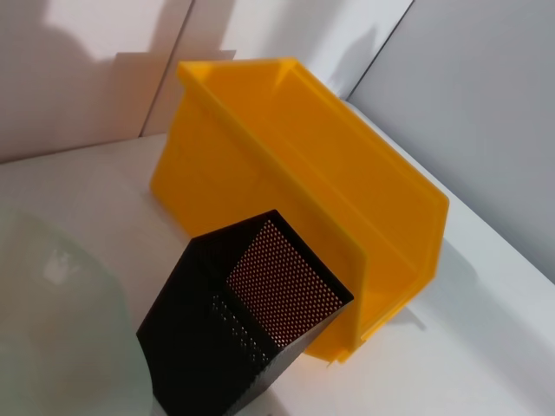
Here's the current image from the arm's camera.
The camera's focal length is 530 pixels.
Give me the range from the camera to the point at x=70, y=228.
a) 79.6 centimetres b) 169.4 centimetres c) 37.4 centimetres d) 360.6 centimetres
c
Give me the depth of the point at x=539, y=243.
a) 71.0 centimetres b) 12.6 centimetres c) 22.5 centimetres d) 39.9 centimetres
a
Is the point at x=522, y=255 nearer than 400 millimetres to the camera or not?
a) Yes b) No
b
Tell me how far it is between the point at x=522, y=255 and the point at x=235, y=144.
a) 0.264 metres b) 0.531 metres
b
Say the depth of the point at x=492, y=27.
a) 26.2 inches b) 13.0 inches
a
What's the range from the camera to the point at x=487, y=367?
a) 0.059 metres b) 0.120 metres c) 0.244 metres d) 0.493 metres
d
